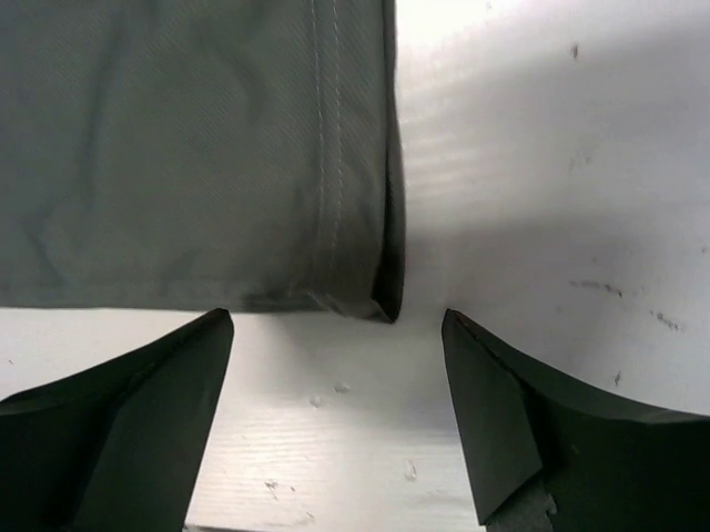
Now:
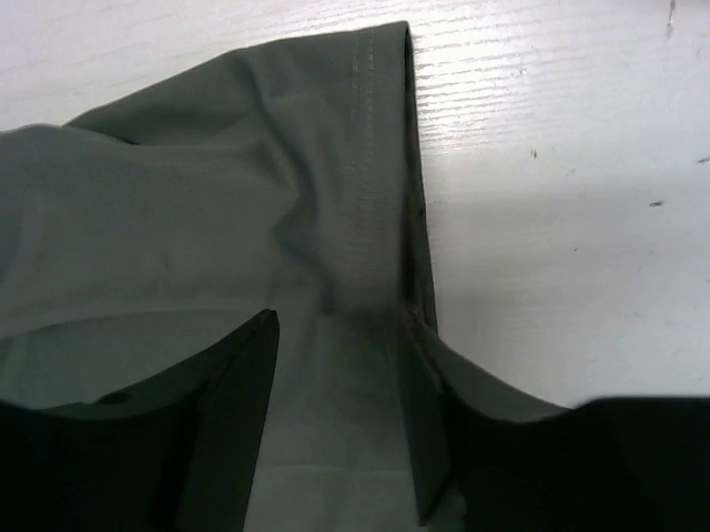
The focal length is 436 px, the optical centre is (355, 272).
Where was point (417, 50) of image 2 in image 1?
out of view
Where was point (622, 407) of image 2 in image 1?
on the gripper
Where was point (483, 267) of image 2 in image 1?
out of view
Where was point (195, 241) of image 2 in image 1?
out of view
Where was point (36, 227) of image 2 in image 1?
out of view
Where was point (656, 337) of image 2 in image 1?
out of view
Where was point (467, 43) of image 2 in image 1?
out of view
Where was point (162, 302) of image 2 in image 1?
out of view
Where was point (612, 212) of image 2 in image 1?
out of view
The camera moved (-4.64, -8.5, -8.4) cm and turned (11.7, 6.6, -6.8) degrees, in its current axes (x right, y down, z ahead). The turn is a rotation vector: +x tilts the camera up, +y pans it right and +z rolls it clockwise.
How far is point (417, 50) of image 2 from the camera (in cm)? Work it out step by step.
Match in image 1: out of view, so can't triangulate
Depth ≈ 17.4 cm
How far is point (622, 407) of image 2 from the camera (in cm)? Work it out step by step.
Match in image 1: it moves with the camera, so can't triangulate
Depth ≈ 3.3 cm
